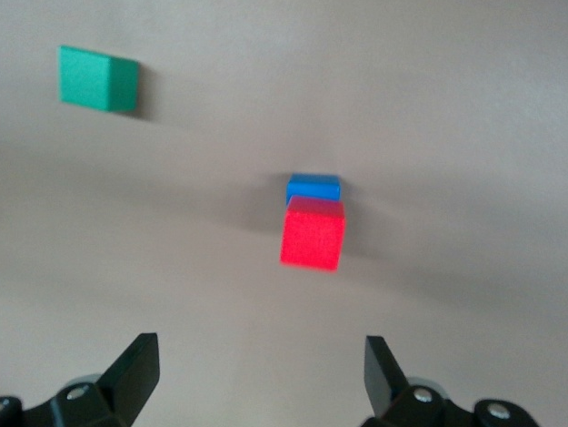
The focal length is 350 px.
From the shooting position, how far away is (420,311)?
0.405 m

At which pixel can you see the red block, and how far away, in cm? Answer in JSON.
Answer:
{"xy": [313, 232], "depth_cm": 27.5}

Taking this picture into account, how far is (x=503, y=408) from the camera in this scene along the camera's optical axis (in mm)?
95

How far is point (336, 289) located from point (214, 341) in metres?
0.174

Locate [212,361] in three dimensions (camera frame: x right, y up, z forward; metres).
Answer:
(-0.095, -0.195, 0.462)

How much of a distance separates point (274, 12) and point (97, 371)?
0.508 metres

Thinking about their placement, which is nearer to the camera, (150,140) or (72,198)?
(150,140)

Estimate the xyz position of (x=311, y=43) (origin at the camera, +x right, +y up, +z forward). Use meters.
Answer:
(0.026, 0.161, 0.333)

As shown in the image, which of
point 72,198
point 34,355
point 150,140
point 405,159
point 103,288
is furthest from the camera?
point 34,355

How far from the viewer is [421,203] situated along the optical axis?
0.367m

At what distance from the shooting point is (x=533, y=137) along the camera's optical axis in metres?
0.336

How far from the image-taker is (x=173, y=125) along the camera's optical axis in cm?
37.2

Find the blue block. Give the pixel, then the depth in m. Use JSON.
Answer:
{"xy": [314, 188], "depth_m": 0.329}

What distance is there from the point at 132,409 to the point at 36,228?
1.302 feet

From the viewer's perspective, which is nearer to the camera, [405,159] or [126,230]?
[405,159]

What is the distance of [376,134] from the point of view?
1.153 feet

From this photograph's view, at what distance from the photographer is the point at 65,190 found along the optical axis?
1.345ft

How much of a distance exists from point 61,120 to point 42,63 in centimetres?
5.8

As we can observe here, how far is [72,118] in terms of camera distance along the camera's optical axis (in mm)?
383
